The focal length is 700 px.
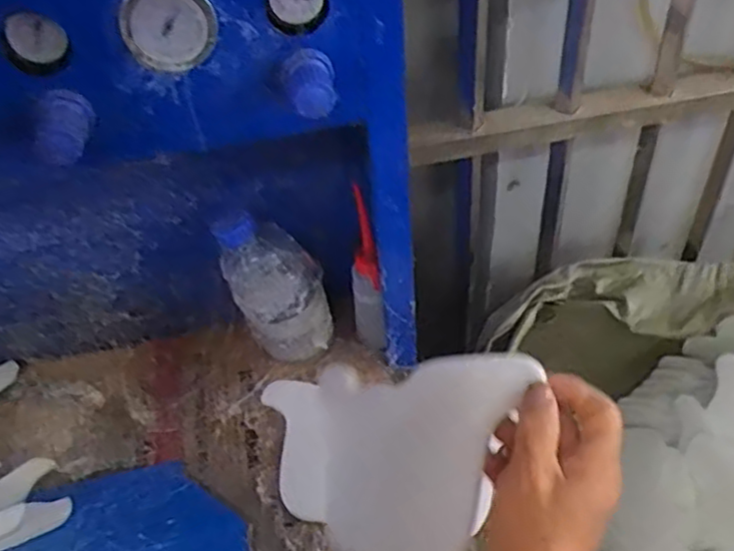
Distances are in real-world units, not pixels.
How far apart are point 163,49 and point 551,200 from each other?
46.4 centimetres

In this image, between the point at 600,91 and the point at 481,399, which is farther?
the point at 600,91

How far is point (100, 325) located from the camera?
28.72 inches

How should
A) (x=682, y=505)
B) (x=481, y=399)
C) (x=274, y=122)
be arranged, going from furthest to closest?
(x=682, y=505)
(x=274, y=122)
(x=481, y=399)

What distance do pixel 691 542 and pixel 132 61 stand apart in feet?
2.283

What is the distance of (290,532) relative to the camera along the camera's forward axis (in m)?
0.598

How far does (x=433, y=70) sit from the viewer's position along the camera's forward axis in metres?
0.847

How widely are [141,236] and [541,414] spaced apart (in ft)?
1.386

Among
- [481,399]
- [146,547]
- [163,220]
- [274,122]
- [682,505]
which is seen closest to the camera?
[481,399]

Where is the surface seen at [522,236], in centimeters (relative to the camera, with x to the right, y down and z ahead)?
(18.6, -4.6, 83.4)

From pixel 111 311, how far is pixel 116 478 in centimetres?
17.0

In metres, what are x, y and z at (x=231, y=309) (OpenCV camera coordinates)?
(-0.144, 0.036, 0.743)

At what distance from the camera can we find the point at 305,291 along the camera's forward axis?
2.152ft

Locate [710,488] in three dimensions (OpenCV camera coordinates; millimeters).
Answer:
(355, 220, 721)

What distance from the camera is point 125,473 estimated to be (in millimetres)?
655

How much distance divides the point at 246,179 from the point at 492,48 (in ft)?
0.854

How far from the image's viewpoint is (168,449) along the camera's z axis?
665 mm

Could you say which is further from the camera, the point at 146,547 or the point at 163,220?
the point at 163,220

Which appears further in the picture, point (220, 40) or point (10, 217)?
point (10, 217)

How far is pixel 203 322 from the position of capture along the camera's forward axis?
0.750 meters

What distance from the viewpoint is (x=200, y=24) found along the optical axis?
43.2cm

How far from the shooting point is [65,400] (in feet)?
2.321

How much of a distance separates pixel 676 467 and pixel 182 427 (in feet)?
1.723
